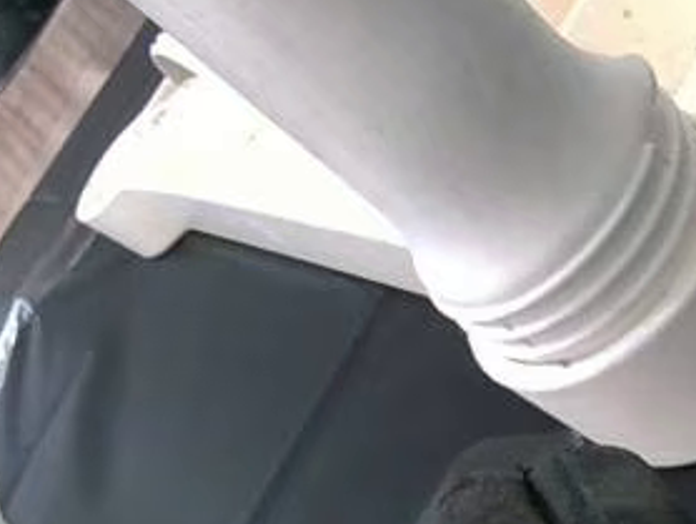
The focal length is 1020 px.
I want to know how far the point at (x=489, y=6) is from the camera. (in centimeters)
about 13.7 centimeters
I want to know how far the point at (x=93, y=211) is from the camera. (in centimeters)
about 43.5 centimeters
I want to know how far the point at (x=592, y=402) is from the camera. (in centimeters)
about 16.0 centimeters
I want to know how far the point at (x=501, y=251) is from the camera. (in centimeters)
about 14.8 centimeters
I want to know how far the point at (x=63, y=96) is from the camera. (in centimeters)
about 123.7 centimeters
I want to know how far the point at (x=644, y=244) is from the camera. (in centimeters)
about 14.4 centimeters
